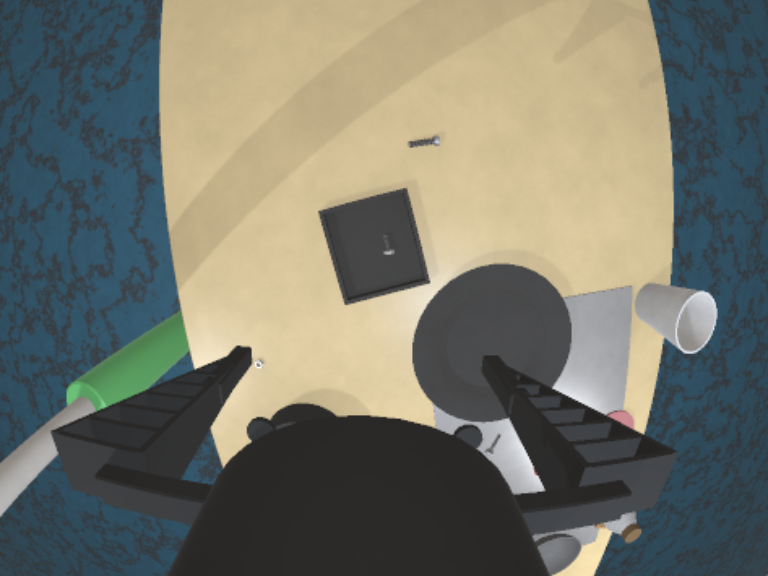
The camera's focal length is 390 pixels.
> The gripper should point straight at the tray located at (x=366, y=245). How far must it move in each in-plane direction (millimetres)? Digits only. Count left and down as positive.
[+5, -18]
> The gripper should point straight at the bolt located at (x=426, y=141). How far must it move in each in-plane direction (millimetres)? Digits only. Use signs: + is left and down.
[-62, -137]
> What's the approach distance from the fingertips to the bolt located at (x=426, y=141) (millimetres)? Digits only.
295
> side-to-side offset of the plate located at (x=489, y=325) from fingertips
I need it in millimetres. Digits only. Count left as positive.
-144
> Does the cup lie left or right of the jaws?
right
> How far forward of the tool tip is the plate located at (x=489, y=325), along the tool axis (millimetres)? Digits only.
302
